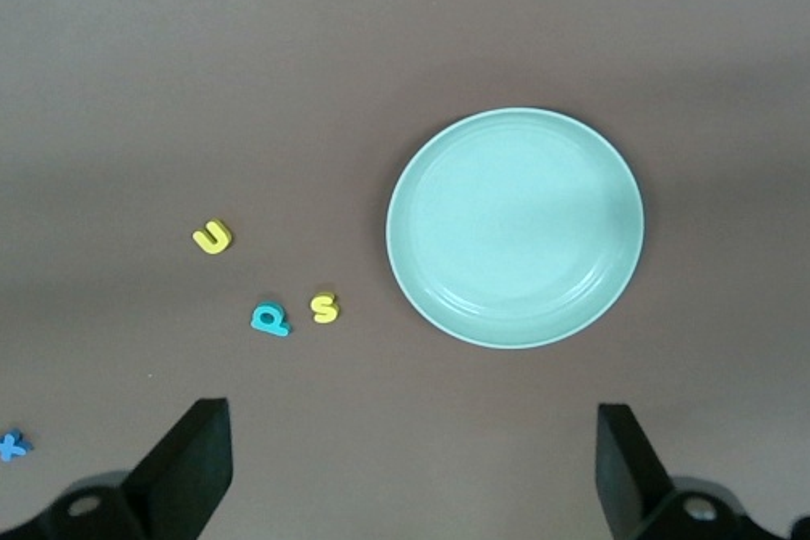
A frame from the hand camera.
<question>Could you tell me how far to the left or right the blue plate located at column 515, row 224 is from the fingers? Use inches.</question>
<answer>right by 2.3</answer>
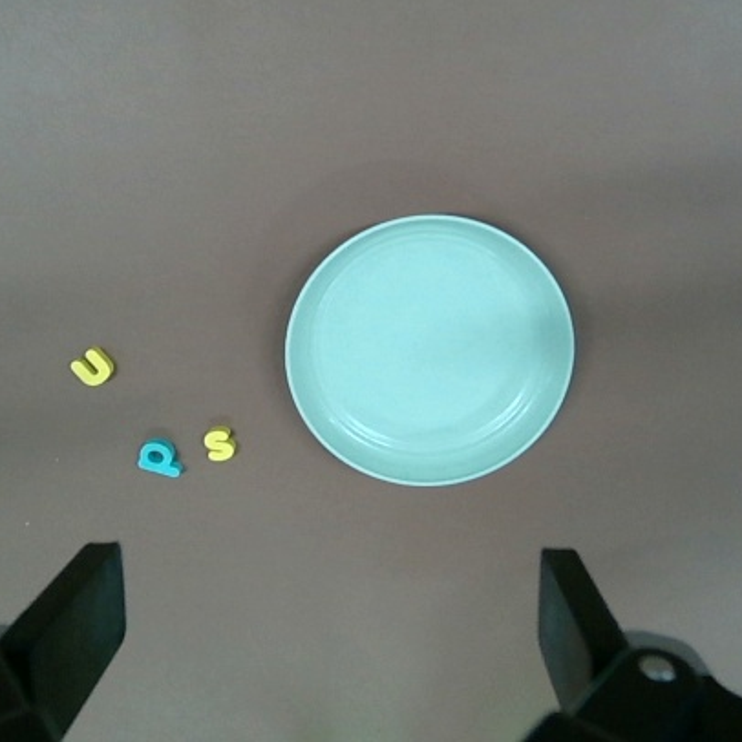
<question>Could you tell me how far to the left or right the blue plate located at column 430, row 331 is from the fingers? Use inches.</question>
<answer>right by 1.8</answer>
